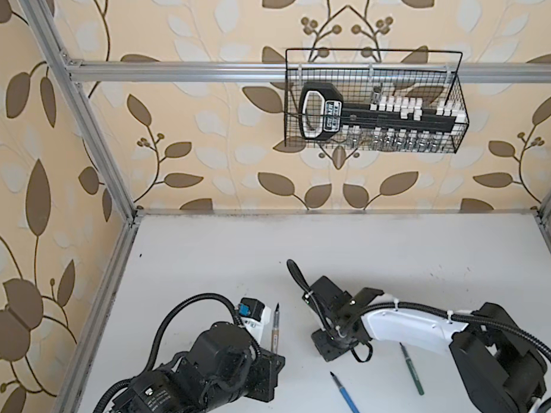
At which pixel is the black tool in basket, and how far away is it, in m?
(324, 112), 0.846 m
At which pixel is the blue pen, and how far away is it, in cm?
(348, 399), 88.5 cm
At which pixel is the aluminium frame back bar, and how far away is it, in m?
(75, 71), 0.930 m
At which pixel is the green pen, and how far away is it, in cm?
(421, 391), 89.9 cm
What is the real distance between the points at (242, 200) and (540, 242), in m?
0.809
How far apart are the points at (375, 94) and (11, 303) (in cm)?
76.8
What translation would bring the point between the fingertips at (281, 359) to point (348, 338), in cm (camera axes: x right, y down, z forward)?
11.0, -4.1, -2.9
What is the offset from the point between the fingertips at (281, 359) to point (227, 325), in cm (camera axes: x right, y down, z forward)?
-5.8, -8.4, -17.2
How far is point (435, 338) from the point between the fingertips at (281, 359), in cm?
27.9
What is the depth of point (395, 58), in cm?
92.0
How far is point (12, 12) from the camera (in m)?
0.808
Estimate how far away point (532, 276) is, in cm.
108.7
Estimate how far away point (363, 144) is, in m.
0.892
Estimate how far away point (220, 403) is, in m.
0.577
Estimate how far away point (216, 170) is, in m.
1.149
